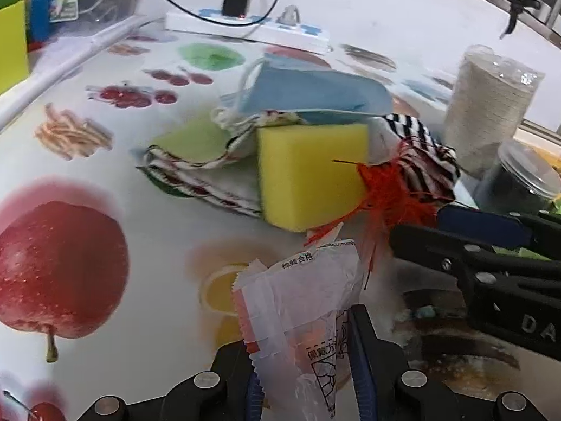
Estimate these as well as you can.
- If a waterline drawn on the image rose steadily from its bottom edge, which of the power strip or the yellow sponge would it reach first?
= the yellow sponge
- If y increases upward from the bottom of the image, is the y of the yellow sponge minus the y of the power strip negative or positive?
= negative
- When painting this scene from back to front, would the power strip be painted before the yellow sponge?
= yes
